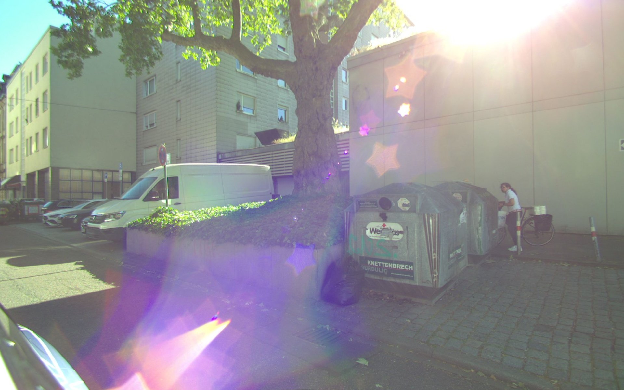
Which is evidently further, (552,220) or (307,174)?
(307,174)

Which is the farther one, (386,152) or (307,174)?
(386,152)

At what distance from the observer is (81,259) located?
8540 millimetres

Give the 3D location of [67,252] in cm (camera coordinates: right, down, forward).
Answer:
(-724, 171, 978)

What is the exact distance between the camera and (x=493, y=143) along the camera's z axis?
417 inches

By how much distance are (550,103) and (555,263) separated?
5629 mm

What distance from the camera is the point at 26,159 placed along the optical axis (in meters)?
29.2

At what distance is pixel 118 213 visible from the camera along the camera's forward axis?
950 cm

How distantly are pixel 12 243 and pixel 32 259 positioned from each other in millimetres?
5032

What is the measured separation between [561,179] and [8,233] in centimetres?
2268

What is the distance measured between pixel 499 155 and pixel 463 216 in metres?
6.92

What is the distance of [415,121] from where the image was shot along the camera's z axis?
1228 centimetres

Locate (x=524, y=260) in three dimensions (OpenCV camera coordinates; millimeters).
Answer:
(4544, 1344, 6777)

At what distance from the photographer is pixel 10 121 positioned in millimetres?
34868

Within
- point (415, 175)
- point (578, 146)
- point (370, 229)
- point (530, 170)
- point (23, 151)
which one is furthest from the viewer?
point (23, 151)

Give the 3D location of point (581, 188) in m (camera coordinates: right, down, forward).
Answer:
(7.78, -0.16, 9.18)

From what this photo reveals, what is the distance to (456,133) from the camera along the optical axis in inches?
446

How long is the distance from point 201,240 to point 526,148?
9.86 m

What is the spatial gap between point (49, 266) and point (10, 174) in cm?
3703

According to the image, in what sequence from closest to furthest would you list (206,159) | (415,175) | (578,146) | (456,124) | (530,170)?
1. (578,146)
2. (530,170)
3. (456,124)
4. (415,175)
5. (206,159)

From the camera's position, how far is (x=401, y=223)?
441 centimetres

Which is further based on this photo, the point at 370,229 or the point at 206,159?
the point at 206,159

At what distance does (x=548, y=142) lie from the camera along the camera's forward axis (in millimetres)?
9671
